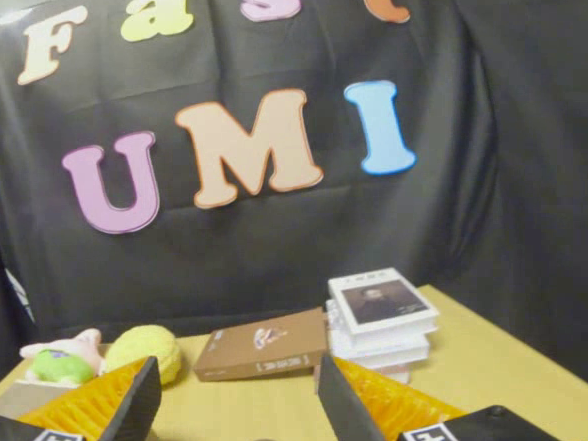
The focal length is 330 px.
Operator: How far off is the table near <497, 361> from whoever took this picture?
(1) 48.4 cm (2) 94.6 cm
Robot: 1
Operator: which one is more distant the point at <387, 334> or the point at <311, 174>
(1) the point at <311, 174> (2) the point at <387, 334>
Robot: 1
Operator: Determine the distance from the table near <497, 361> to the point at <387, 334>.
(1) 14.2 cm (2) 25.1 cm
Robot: 2
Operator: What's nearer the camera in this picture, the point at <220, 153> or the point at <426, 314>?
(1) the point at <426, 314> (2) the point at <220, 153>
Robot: 1
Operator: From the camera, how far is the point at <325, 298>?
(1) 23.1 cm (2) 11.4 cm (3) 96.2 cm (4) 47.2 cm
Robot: 3
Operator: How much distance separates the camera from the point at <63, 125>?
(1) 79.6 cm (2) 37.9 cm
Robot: 1
